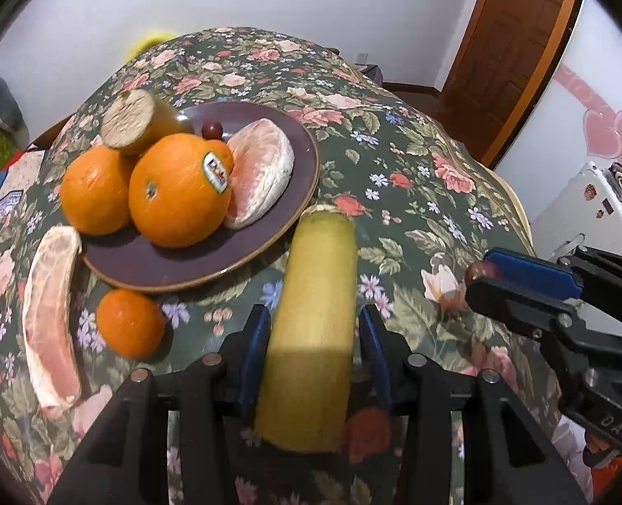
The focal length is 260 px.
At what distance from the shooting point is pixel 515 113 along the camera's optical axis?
29.31 inches

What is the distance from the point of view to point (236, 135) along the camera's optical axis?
0.595 feet

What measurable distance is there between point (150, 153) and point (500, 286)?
0.174 meters

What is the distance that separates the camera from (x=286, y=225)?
0.448 feet

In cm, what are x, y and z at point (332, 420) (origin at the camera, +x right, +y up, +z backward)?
(0.7, -6.0, -7.6)

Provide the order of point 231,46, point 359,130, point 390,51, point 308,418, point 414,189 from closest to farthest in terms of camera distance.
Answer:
point 308,418, point 414,189, point 359,130, point 231,46, point 390,51

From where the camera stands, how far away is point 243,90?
0.286 meters

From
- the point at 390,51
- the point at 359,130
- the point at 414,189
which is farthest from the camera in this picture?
the point at 390,51

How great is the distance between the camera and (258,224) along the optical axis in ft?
0.480

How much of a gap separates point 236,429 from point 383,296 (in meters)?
0.102

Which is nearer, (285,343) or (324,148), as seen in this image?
(285,343)

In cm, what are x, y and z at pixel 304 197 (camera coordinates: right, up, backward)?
(-0.4, 3.3, -14.9)

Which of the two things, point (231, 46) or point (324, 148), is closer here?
point (324, 148)

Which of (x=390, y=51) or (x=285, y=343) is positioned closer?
(x=285, y=343)

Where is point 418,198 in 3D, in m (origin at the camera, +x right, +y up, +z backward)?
(0.085, 0.043, -0.187)

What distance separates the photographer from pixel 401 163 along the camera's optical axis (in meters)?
0.214

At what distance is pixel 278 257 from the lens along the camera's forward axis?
0.470 ft

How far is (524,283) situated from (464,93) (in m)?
2.193

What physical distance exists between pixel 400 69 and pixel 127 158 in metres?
2.087

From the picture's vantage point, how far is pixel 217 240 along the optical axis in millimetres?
142

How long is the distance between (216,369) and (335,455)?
0.070 m

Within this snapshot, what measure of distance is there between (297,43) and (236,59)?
0.546ft

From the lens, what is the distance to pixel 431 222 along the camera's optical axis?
169 mm
